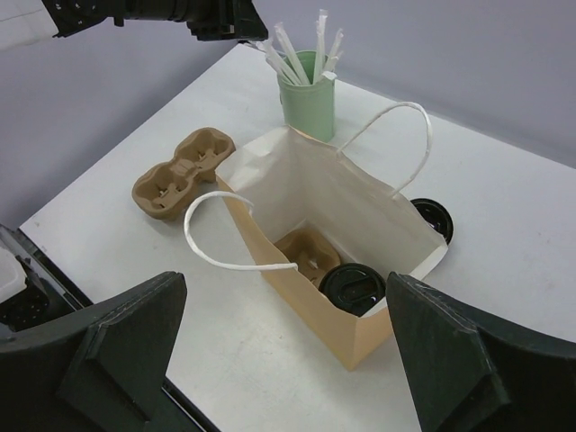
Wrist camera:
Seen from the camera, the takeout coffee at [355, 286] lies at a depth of 44.2 centimeters.
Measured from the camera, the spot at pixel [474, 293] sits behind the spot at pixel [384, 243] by 12.1 centimeters.
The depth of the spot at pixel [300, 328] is 54.2 centimeters.
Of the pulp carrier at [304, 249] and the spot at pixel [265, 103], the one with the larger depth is the spot at pixel [265, 103].
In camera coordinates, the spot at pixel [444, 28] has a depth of 63.1 centimeters.
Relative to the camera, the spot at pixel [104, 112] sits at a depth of 79.9 centimeters.
